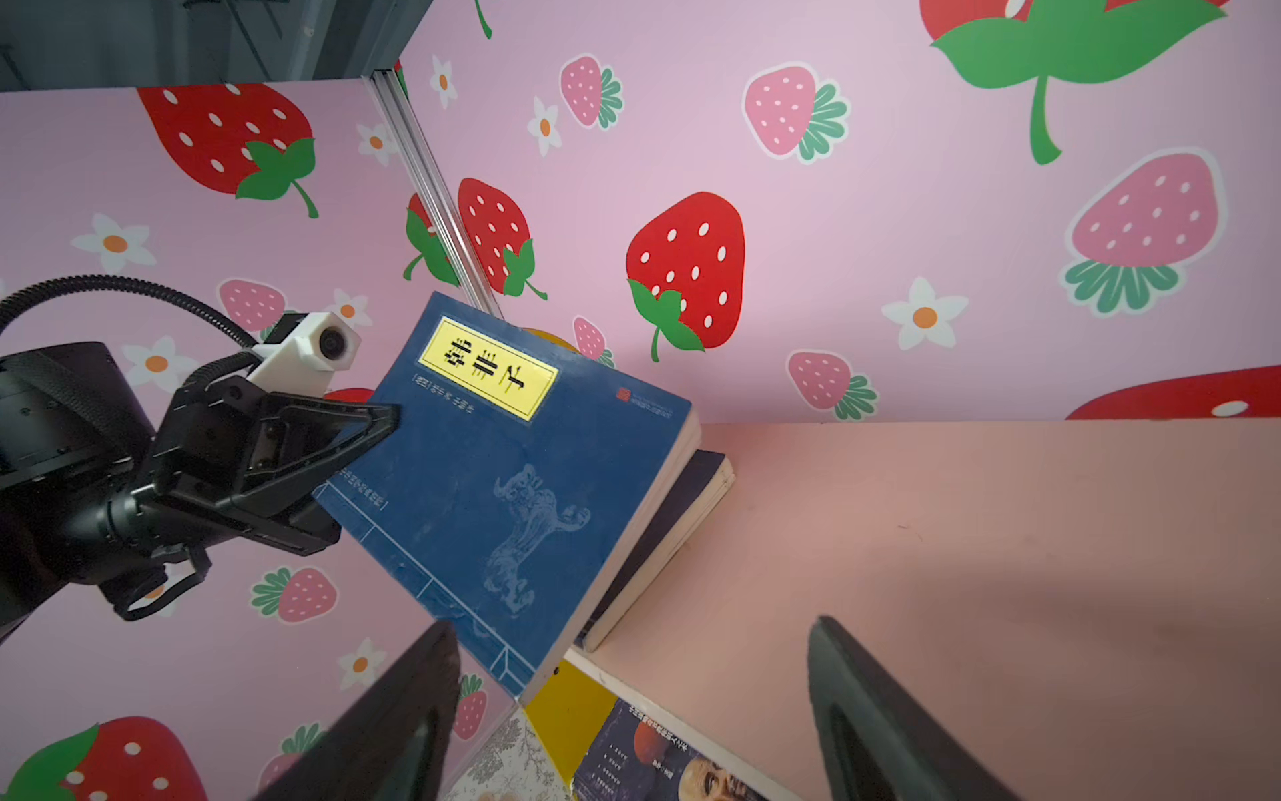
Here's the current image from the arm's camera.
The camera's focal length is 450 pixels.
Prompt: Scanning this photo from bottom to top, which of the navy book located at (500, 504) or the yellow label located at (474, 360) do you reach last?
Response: the yellow label

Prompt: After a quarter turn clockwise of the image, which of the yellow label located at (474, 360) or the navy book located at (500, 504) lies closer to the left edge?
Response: the navy book

